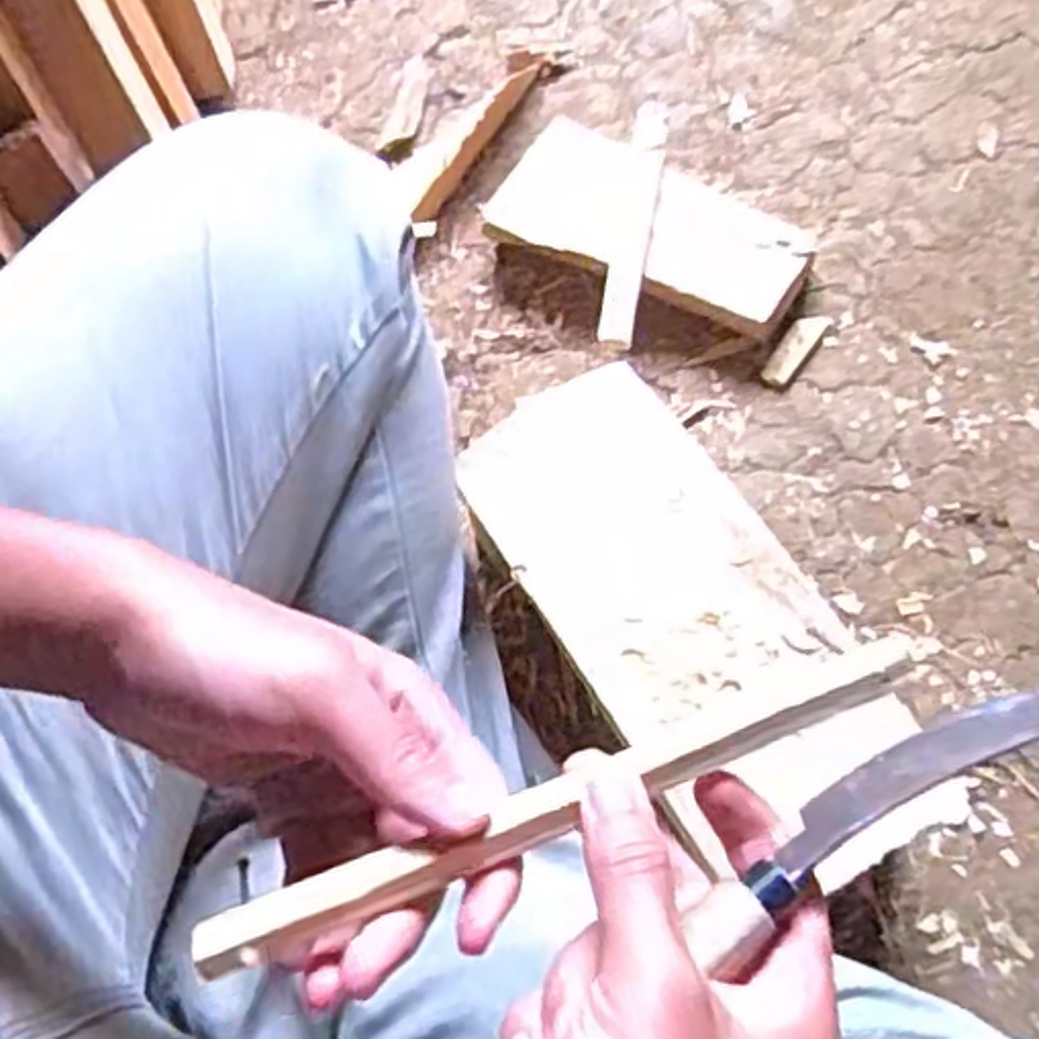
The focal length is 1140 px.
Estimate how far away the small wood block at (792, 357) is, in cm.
74.2
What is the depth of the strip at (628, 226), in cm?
73.0
